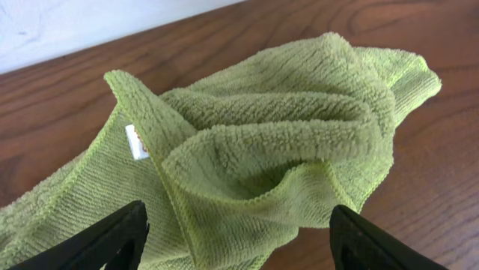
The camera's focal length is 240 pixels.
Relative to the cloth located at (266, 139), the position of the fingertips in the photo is lower.
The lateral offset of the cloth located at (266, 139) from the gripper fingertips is 1.4 cm to the right.
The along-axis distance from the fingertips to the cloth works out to 3.1 cm.
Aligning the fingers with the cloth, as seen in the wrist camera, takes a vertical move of 2.2 cm up.
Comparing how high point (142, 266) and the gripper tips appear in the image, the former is lower.
